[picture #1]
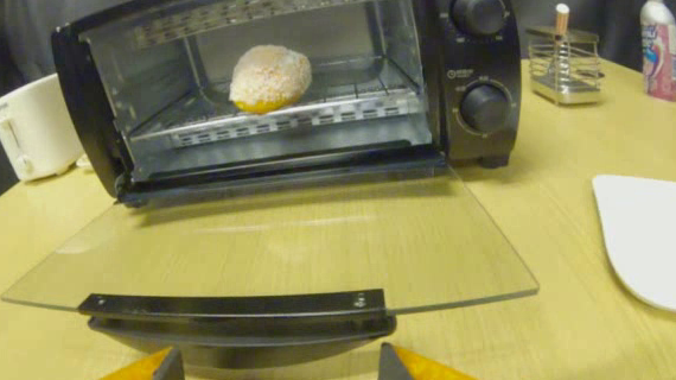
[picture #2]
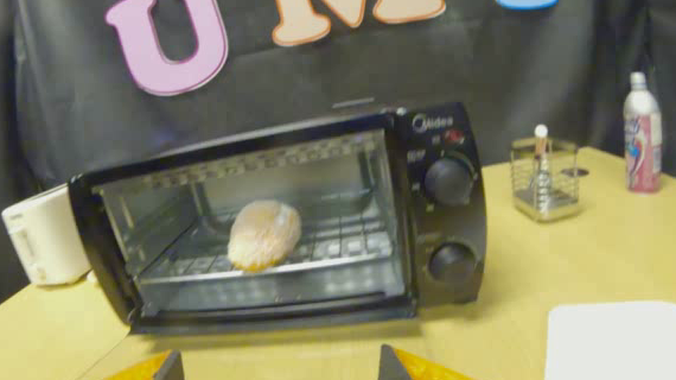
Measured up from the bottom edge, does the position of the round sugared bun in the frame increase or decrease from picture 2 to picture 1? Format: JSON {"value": "increase"}
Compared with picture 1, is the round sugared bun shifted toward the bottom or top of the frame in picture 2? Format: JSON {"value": "bottom"}
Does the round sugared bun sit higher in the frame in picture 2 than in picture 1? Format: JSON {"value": "no"}
